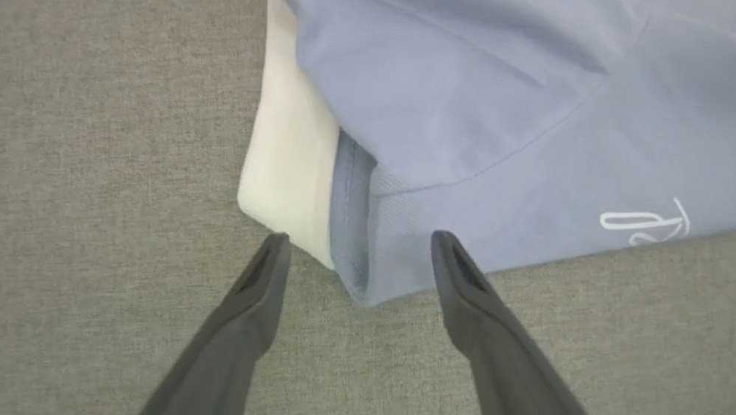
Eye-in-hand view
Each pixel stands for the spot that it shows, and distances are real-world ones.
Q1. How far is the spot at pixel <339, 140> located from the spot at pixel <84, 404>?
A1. About 14.3 cm.

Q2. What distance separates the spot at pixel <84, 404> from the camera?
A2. Its depth is about 12.8 cm.

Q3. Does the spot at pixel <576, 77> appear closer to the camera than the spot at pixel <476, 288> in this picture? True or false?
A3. false

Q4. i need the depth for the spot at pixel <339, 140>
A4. 14.1 cm.

